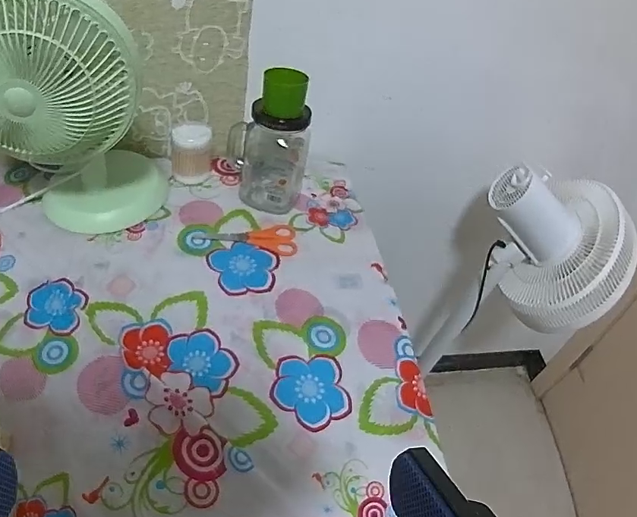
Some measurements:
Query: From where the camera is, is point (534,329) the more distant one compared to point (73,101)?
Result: Yes.
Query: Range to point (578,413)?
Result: Approx. 124 centimeters.
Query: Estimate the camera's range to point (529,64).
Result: Approx. 70 centimeters.
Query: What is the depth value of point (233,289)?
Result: Approx. 52 centimeters.
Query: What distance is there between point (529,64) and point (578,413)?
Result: Approx. 104 centimeters.
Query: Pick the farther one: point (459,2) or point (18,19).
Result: Point (459,2).
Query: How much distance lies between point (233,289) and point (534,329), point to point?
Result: Approx. 55 centimeters.
